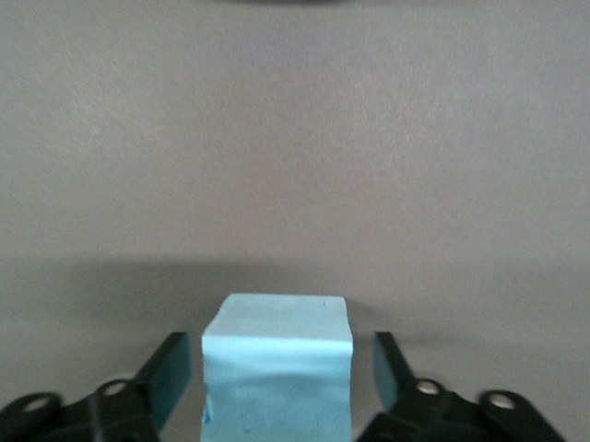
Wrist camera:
camera distance: the blue block at (x=277, y=368) less than point (x=31, y=318)?
Yes.
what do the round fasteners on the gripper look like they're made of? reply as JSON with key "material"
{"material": "metal"}
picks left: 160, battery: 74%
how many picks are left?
160 picks
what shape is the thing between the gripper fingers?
Roughly a cube or rectangular block
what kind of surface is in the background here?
A plain, smooth grey surface
